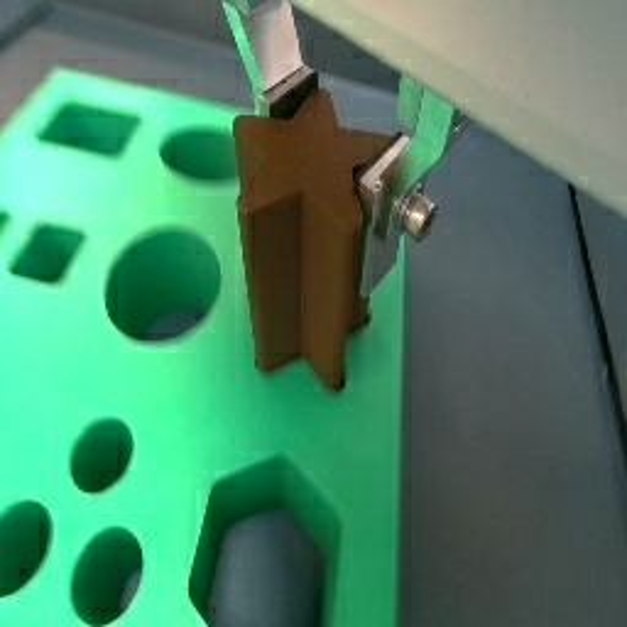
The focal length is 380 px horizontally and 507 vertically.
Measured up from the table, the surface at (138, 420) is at 4.9 centimeters.
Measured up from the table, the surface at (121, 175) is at 5.1 centimeters.
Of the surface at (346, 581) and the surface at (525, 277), the surface at (525, 277) is lower.
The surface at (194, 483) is 4.9 centimeters above the table.
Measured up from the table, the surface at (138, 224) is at 5.0 centimeters.
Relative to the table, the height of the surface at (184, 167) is 3.3 centimeters.
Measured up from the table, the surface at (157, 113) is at 5.2 centimeters.
